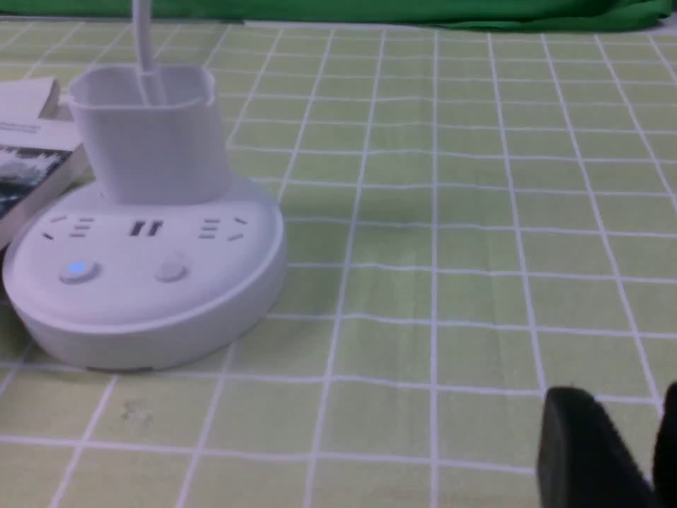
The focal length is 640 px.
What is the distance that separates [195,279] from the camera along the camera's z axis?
299mm

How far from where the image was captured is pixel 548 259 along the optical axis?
34.9 cm

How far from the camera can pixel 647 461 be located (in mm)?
249

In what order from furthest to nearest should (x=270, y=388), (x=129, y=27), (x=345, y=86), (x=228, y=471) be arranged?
(x=129, y=27) > (x=345, y=86) > (x=270, y=388) > (x=228, y=471)

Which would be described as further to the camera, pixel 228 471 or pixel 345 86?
pixel 345 86

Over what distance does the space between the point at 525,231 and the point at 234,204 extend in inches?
6.56

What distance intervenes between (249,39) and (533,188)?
33.8 cm

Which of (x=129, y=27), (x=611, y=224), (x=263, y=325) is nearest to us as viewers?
(x=263, y=325)

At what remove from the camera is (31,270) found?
1.014 feet

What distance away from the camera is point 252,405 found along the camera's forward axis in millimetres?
281

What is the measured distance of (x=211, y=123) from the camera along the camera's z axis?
0.327 metres

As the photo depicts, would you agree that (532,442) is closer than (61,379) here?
Yes

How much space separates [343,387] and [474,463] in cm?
6.7

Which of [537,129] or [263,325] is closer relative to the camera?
[263,325]

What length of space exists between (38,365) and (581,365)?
0.250 metres

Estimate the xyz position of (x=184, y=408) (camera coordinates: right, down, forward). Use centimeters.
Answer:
(-6.6, 6.7, 28.2)

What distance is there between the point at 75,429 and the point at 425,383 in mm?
149

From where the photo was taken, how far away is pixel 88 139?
327 millimetres

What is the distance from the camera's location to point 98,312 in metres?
0.287

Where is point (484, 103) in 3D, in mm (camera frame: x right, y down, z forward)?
(114, -119, 498)

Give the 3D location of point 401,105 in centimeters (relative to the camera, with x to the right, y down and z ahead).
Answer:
(4.9, -11.6, 50.1)

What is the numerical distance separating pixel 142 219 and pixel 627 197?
0.288m

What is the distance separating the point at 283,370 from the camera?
0.296 m
